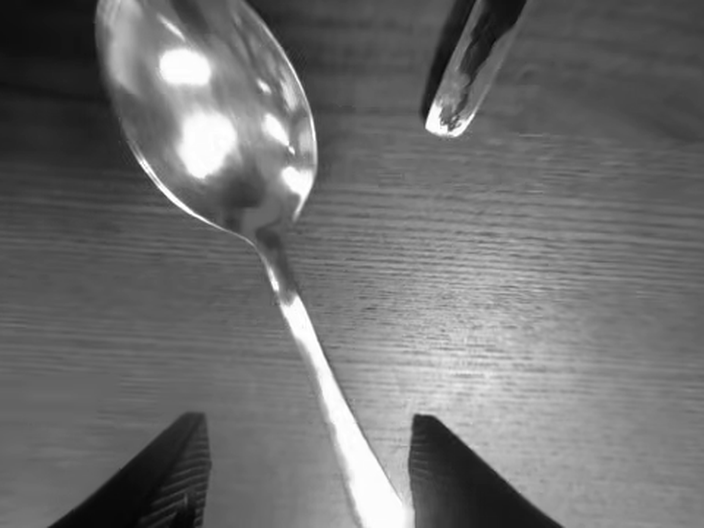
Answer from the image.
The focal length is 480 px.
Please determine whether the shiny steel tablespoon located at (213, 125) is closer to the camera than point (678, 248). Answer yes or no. yes
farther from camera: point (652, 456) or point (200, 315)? point (652, 456)
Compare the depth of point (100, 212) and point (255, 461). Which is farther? point (255, 461)
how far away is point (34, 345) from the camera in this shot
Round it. 14 centimetres
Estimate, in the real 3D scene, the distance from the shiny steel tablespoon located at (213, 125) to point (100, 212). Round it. 4 centimetres
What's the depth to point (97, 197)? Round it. 12 centimetres
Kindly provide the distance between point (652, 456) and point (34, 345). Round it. 21 centimetres
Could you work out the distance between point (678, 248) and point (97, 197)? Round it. 16 centimetres
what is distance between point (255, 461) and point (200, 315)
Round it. 6 centimetres
